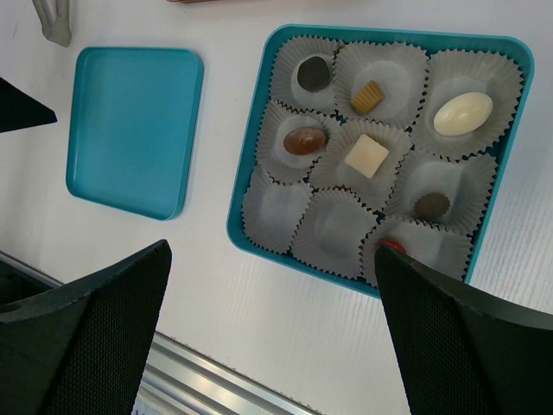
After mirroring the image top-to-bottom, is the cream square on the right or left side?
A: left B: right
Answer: B
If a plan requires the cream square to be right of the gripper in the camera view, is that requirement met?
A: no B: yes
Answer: B
